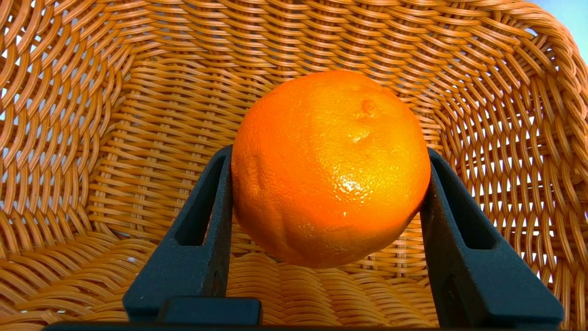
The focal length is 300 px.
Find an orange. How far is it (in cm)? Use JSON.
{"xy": [331, 166], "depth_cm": 8.3}
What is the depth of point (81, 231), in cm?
16.0
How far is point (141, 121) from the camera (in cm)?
19.1
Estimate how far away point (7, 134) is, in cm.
13.1
